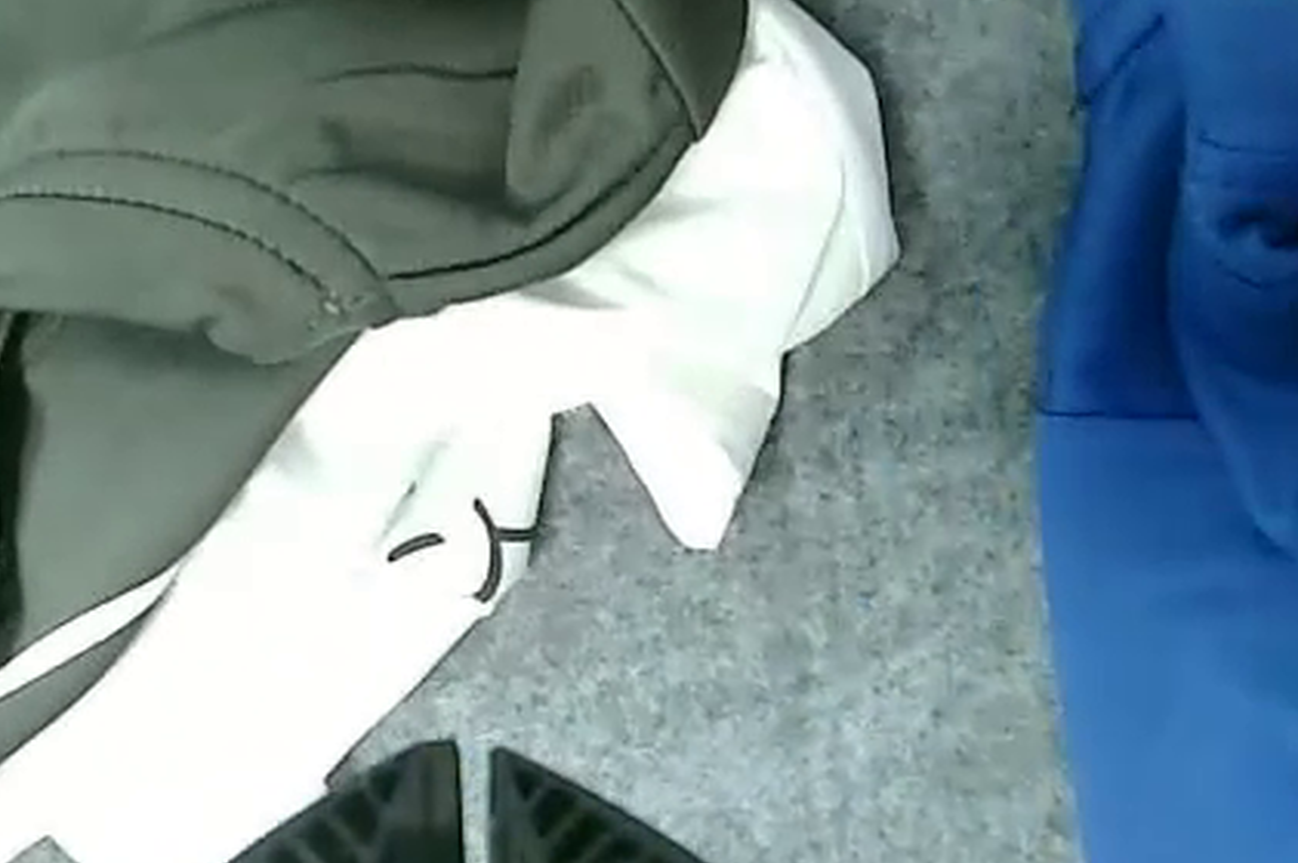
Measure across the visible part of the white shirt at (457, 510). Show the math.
True size ≈ 18.2 cm
Endpoints: (75, 858), (881, 126)
Size in the image = √((881 - 75)² + (858 - 126)²) = 1089 px
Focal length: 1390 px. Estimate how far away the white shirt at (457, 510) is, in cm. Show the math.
Depth = focal length × true size / size in the image = 1390 × 18.2 / 1089 = 23.2 cm
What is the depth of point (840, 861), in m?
0.23
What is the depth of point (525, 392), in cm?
20.2
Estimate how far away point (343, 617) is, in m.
0.23
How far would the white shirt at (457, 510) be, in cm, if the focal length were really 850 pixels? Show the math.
Depth = focal length × true size / size in the image = 850 × 18.2 / 1089 = 14.2 cm
